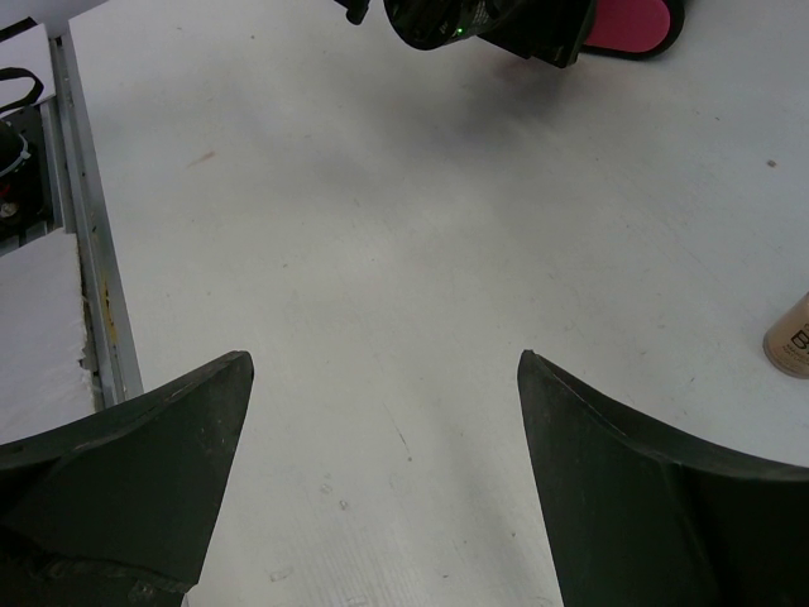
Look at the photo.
Q: In which lateral direction, left or right, does the bottle @ [788, 338] sit relative to the gripper?
A: Right.
Q: Measured only along the gripper's pointing direction, how far away from the fingertips is the bottle @ [788, 338]?
A: About 3.0 inches.
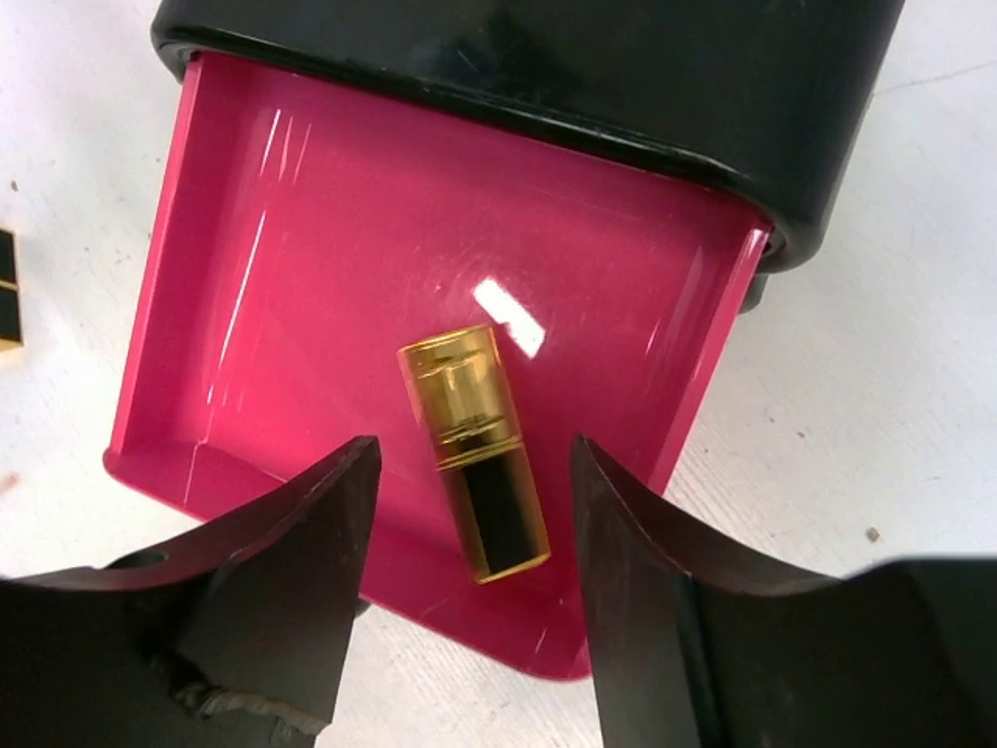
Q: Measured only along the gripper's pointing direction, how far away from the fingertips is the black-and-gold lipstick tube @ [458, 385]?
A: About 1.3 inches.
